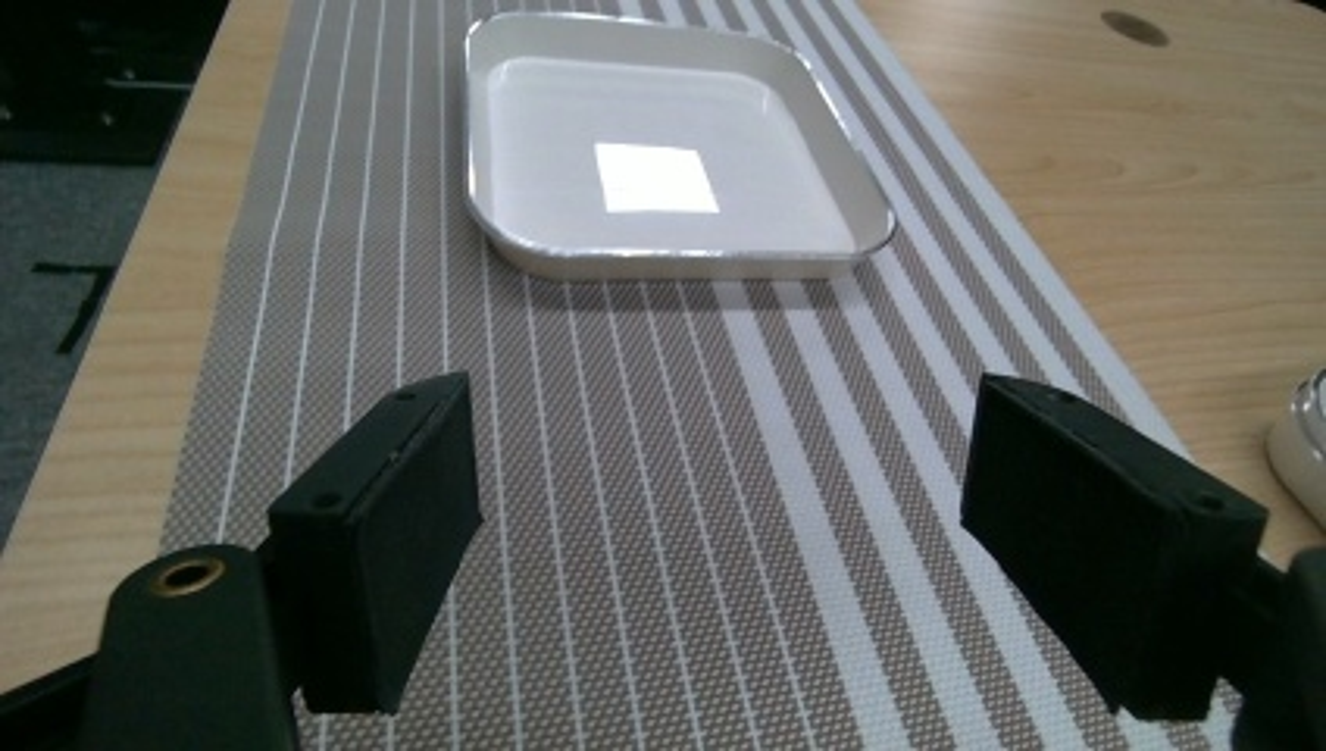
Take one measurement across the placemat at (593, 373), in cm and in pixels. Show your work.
True size ~ 29.8 cm
Edge pixels: (204, 373), (1127, 373)
Size in pixels = 1127 - 204 = 923 px
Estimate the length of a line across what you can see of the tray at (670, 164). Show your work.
True size ~ 15.8 cm
Edge pixels: (467, 145), (852, 145)
Size in pixels = 852 - 467 = 385 px
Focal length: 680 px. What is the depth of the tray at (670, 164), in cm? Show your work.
Depth = focal length * true size / size in pixels = 680 * 15.8 / 385 = 27.9 cm
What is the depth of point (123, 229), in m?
1.011
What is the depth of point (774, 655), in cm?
16.1
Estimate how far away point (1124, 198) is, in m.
0.325
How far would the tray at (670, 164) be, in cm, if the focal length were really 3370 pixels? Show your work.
Depth = focal length * true size / size in pixels = 3370 * 15.8 / 385 = 138.3 cm
